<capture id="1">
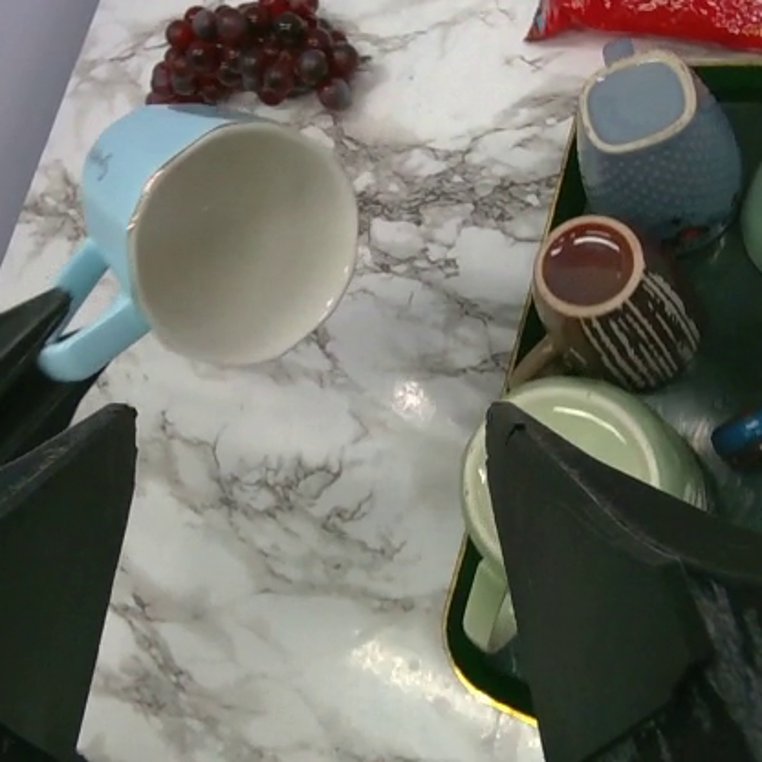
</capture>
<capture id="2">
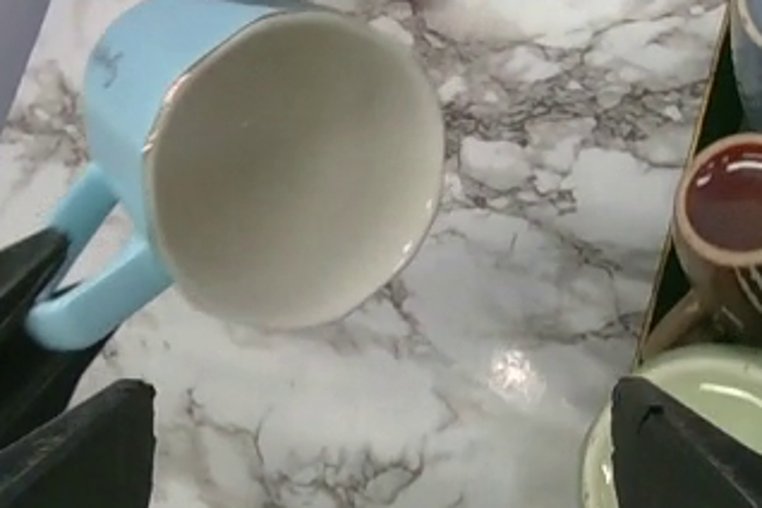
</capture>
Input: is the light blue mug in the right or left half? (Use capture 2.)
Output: Left.
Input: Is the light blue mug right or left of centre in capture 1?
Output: Left.
